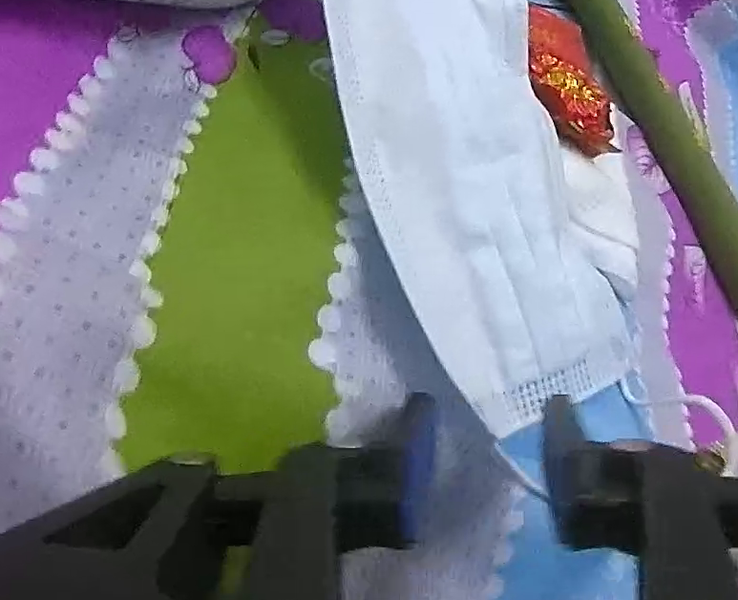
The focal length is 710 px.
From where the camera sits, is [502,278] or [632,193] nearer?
[502,278]

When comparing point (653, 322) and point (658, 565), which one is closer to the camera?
point (658, 565)

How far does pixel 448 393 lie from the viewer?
187mm

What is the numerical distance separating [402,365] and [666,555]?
0.379 ft

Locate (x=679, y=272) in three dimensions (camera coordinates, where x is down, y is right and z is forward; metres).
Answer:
(-0.012, 0.146, 0.316)

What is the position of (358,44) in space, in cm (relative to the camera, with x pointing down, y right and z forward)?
(-7.3, -0.4, 19.7)

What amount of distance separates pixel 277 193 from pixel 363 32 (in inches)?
2.14

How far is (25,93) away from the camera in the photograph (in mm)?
158

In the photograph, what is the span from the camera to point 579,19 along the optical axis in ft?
1.176

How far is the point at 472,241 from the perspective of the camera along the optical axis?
0.661 ft

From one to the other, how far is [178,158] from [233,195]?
1.8cm

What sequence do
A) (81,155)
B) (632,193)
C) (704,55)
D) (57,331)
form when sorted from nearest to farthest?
(57,331), (81,155), (632,193), (704,55)

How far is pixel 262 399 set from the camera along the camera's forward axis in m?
0.150

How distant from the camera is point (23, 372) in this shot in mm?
115

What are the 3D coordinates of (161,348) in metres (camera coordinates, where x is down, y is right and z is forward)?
(0.010, -0.041, 0.136)

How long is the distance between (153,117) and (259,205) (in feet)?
0.127

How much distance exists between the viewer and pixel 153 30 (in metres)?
0.196

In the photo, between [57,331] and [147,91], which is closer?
[57,331]

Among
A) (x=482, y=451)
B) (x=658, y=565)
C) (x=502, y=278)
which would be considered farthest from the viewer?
(x=502, y=278)

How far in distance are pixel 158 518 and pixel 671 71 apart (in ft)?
1.419

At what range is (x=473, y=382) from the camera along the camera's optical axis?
0.186 m

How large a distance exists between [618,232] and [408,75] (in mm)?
120

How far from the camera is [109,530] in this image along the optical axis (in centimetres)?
8.6
